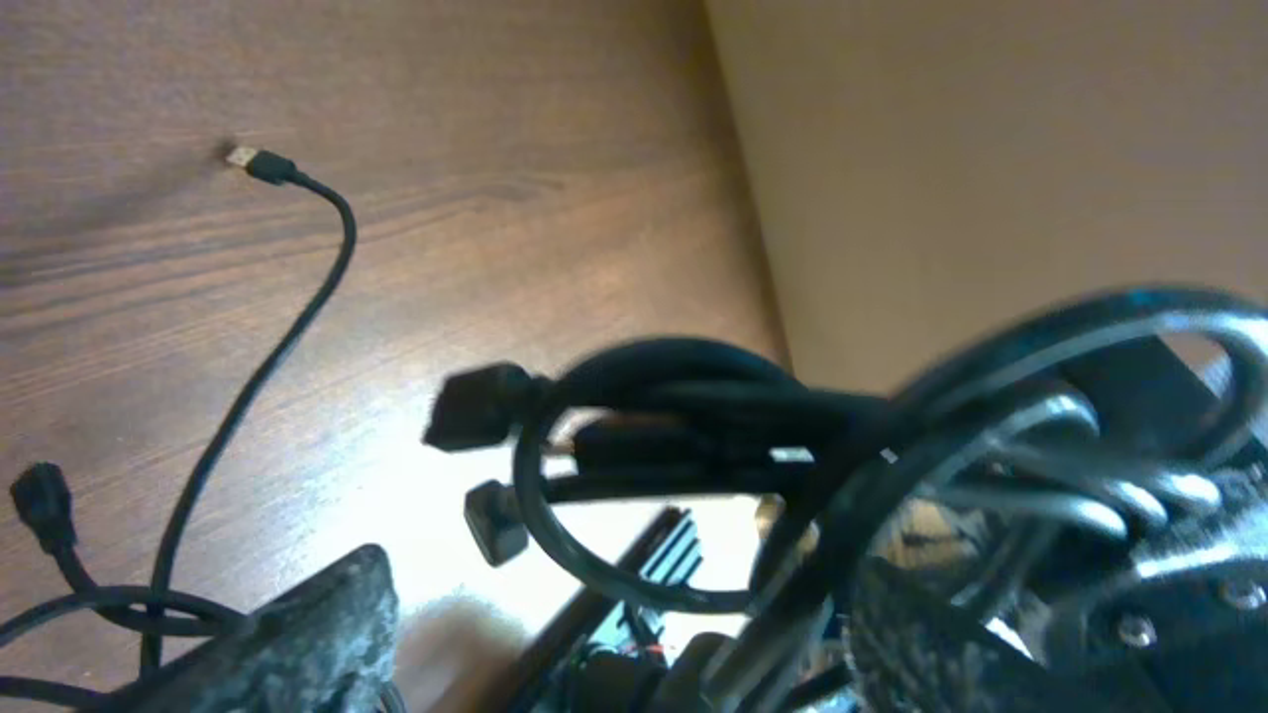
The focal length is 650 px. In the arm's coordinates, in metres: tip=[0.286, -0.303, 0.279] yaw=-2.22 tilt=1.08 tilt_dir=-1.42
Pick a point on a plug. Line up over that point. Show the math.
Plug: pixel (42, 494)
Going straight down, the gripper lands at: (81, 526)
Gap right in the picture ≈ -0.015 m
Gap up in the picture ≈ 0.013 m
Picture right, in the arm's axes = (cos(yaw), sin(yaw)) = (cos(-2.22), sin(-2.22)) = (-0.605, -0.797)
Picture up, in the arm's axes = (-sin(yaw), cos(yaw)) = (0.797, -0.605)
Move = gap right · picture right + gap up · picture up = -0.015 · (-0.605, -0.797) + 0.013 · (0.797, -0.605) = (0.019, 0.004) m
New position = tip + move = (0.286, -0.303) + (0.019, 0.004) = (0.305, -0.299) m
Distance to move = √(0.019² + 0.004²) = 0.019 m
Lined up before the move (within 0.02 m)? 0.019 < 0.02, so yes
